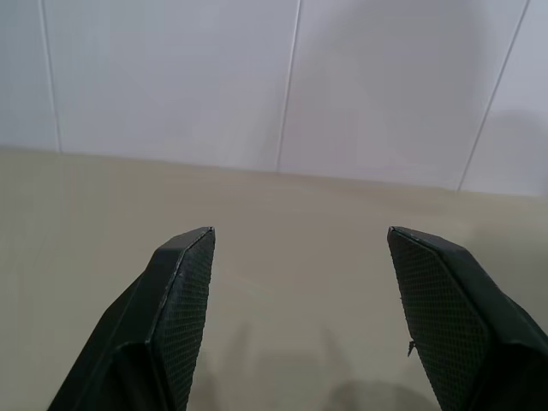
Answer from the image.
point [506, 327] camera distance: 6 cm
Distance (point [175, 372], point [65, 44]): 55 cm
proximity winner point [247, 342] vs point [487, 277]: point [487, 277]
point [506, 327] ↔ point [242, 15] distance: 51 cm
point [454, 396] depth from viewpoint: 7 cm
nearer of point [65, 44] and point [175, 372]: point [175, 372]
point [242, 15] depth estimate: 47 cm
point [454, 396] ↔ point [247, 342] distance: 16 cm
